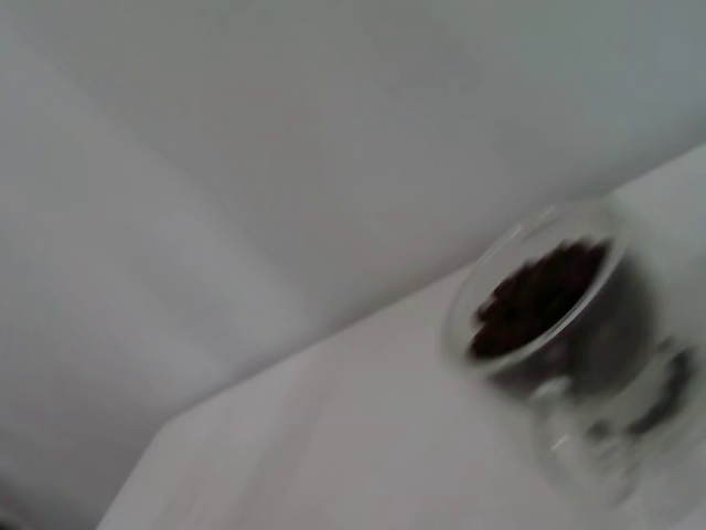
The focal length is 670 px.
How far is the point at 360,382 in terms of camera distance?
497mm

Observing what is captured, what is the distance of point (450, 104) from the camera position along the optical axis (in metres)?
0.411

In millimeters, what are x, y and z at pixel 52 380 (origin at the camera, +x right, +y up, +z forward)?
(-339, -125, 742)

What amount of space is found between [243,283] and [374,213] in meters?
0.149

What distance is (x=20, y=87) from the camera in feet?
1.581

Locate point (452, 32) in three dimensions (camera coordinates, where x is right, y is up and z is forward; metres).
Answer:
(0.052, 0.132, 0.380)

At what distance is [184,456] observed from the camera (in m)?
0.665

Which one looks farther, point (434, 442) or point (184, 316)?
point (184, 316)

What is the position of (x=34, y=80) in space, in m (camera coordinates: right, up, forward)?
(-0.229, 0.131, 0.474)

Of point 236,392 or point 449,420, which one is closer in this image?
point 449,420

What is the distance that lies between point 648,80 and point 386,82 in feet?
0.487

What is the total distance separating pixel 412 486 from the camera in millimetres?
371

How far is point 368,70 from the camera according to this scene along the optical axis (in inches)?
16.08

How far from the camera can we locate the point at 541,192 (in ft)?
1.442

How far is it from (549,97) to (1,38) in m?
0.364

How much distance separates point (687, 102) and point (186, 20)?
298mm

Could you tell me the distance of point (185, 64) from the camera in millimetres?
436

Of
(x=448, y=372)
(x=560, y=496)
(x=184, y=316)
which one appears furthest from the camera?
(x=184, y=316)

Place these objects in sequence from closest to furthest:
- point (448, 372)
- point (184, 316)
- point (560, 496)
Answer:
point (560, 496) → point (448, 372) → point (184, 316)

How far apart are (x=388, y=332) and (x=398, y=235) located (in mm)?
76

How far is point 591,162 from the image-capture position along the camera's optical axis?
1.364 ft

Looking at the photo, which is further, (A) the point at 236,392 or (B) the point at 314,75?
(A) the point at 236,392

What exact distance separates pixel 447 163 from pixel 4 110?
330 mm
